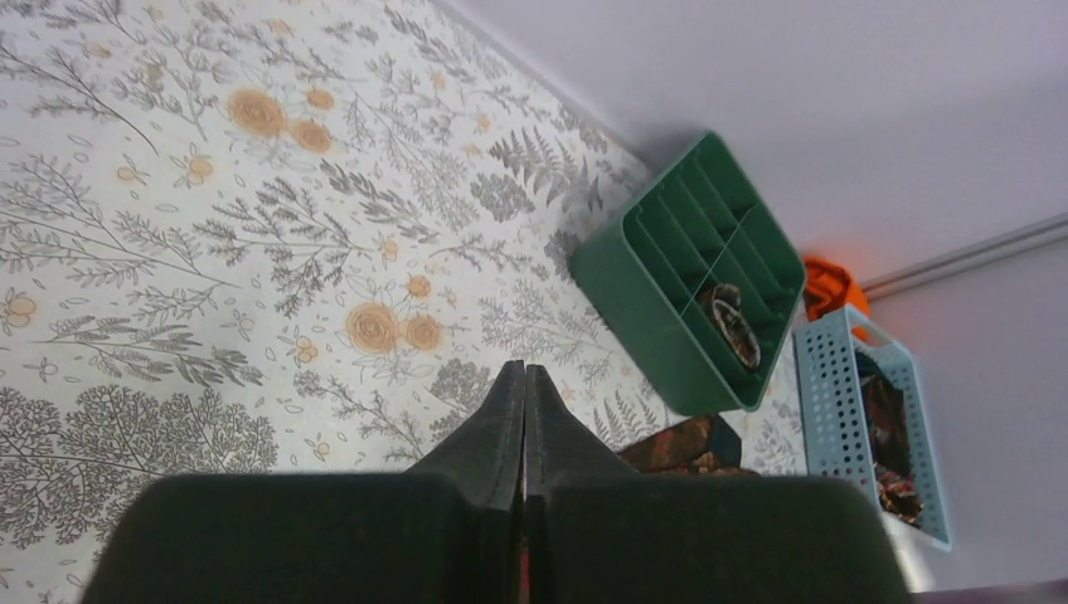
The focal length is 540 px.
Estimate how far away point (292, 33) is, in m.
0.441
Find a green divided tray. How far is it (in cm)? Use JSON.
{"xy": [695, 238], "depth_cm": 62.4}
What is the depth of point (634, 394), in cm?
55.1
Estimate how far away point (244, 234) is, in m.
0.364
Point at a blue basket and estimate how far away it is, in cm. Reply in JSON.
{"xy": [829, 345], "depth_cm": 75.8}
